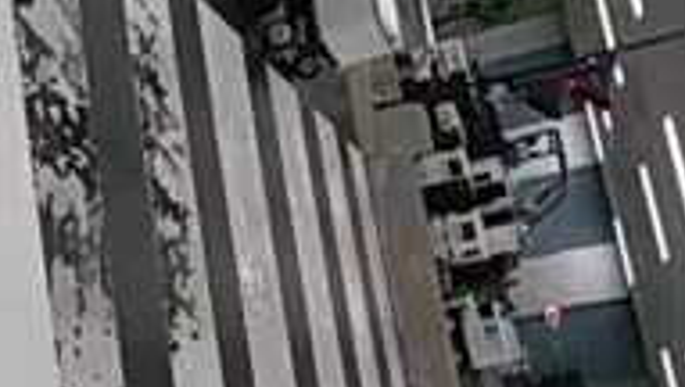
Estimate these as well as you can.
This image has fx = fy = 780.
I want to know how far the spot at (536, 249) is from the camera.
48.1 feet

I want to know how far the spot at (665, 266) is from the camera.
34.5 feet

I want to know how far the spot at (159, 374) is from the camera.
7.9 feet

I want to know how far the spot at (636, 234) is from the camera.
40.0 feet

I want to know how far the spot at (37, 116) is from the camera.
6.8 feet

